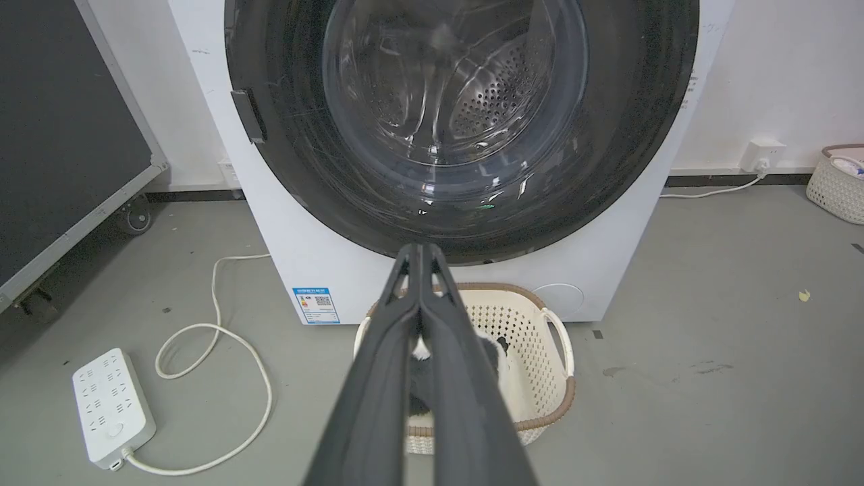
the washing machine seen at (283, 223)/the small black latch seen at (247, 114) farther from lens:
the washing machine
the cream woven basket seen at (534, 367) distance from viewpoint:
53 centimeters
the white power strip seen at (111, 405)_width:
12 centimeters
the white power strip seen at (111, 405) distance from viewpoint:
57 centimeters
